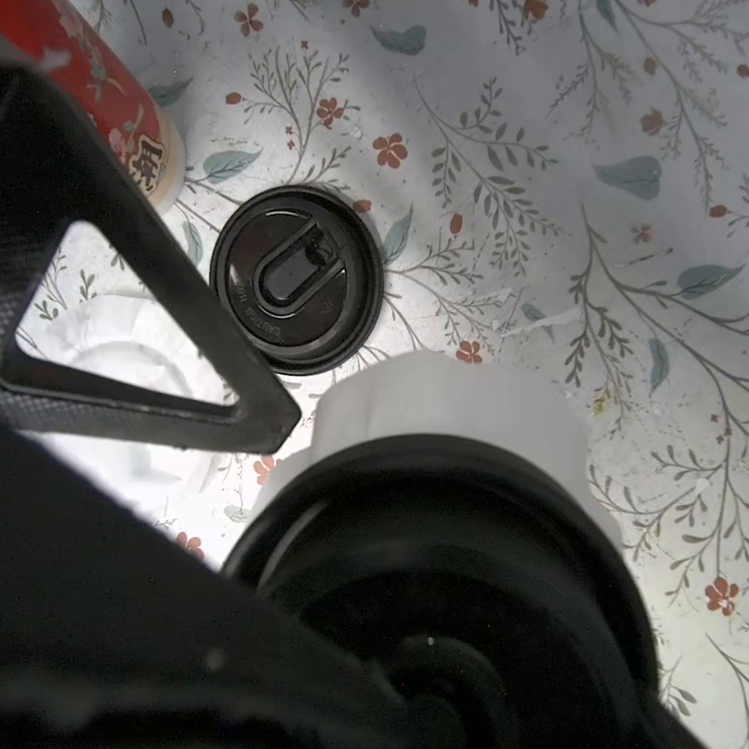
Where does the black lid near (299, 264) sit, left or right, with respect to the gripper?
Easy: left.
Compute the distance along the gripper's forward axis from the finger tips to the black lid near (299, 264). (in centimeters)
Around 17.6 cm to go.
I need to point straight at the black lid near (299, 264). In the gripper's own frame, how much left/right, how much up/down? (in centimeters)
Move the gripper 5.3 cm left and 4.6 cm up.
